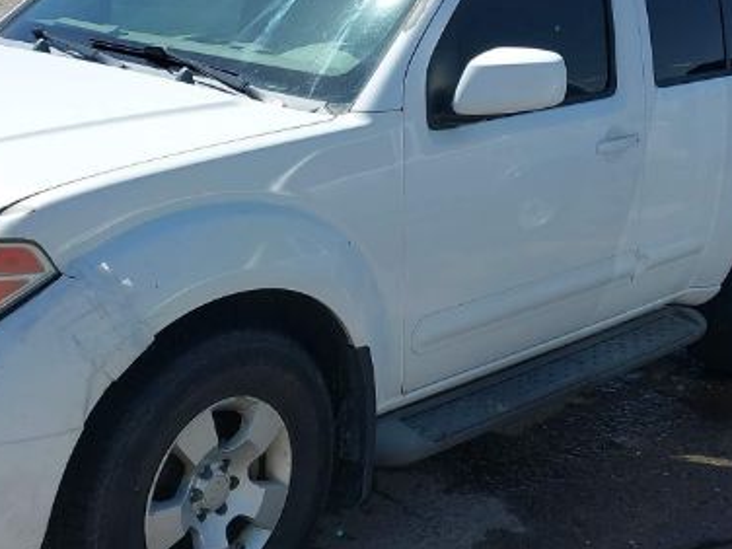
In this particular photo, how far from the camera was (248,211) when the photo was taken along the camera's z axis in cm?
337

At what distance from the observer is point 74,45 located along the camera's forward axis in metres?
4.27

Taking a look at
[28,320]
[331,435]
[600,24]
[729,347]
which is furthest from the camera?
[729,347]

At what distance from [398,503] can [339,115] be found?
1.51 metres

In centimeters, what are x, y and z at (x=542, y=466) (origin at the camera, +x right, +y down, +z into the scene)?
(64, 70, 498)

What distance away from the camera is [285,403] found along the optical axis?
11.6 ft

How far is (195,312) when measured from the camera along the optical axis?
3348mm

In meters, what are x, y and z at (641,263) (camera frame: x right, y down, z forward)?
(0.98, -0.04, 4.88)

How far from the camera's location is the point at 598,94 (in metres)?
4.52

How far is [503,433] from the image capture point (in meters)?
5.24

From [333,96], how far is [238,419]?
0.92 metres

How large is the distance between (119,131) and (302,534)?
120cm

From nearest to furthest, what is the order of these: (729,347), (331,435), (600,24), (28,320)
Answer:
(28,320), (331,435), (600,24), (729,347)

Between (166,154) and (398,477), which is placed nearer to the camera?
(166,154)

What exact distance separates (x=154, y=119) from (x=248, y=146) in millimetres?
267

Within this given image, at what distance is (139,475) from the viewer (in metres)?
3.19

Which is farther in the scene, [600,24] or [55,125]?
[600,24]

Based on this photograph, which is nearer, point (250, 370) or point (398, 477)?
point (250, 370)

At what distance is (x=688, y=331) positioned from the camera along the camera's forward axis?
5156 millimetres

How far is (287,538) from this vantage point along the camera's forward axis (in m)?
3.68

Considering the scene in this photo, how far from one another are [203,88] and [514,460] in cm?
197

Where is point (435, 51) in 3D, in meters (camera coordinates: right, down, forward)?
(0.20, -0.63, 3.89)

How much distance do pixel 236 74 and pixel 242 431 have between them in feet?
3.42
